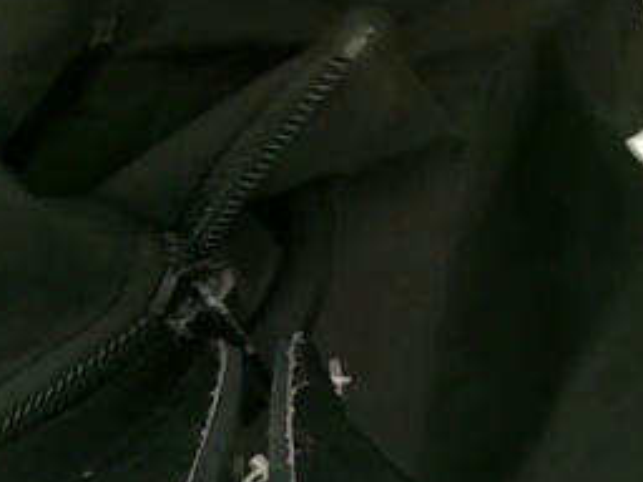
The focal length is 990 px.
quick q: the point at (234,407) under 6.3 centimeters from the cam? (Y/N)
N
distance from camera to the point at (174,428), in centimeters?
10.3 centimeters
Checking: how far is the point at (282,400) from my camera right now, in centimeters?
11.3 centimeters
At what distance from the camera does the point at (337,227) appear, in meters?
0.220 meters
